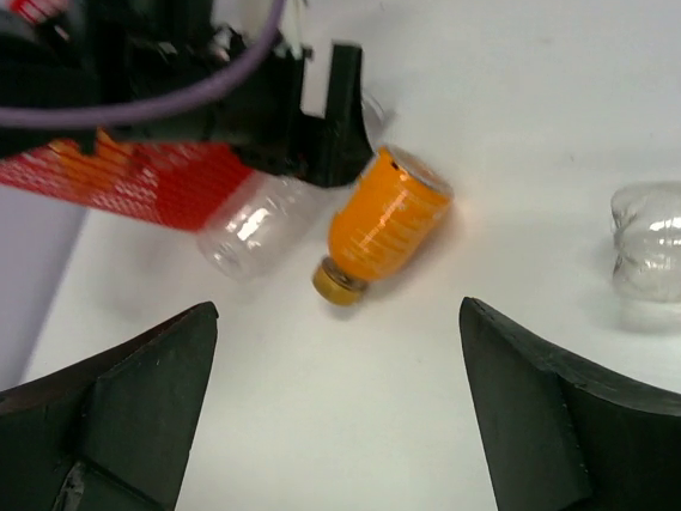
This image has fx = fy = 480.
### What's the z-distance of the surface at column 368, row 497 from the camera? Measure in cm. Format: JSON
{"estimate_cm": 31.8}

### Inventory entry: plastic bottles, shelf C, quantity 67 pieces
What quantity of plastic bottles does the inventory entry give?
The entry gives a quantity of 67 pieces.

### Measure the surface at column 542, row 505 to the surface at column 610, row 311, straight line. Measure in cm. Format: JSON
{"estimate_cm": 22.0}

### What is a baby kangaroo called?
A joey.

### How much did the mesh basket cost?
I can't tell from the photo what the basket cost.

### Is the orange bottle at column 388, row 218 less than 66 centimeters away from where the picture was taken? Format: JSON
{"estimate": true}

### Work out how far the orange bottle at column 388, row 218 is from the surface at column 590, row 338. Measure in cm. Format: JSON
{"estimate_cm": 14.3}

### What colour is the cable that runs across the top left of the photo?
The cable is purple.

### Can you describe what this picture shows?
An orange bottle lies on a white surface near clear plastic bottles and a red mesh basket, with black gripper parts at the top left and in the bottom corners.

